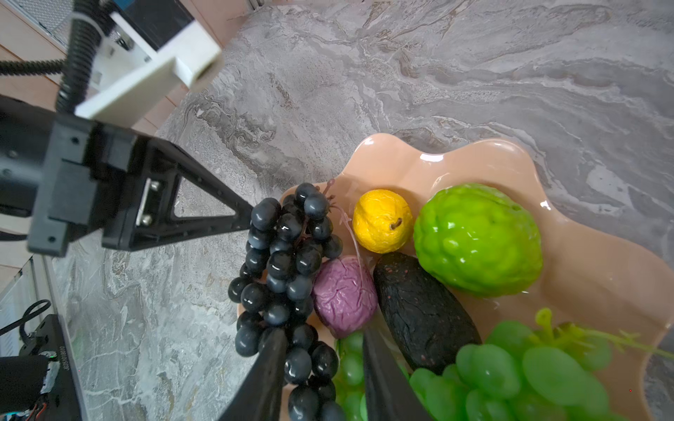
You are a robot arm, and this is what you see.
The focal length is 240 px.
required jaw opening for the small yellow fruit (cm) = 5
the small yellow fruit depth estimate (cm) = 18
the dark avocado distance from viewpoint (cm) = 15
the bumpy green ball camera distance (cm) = 13
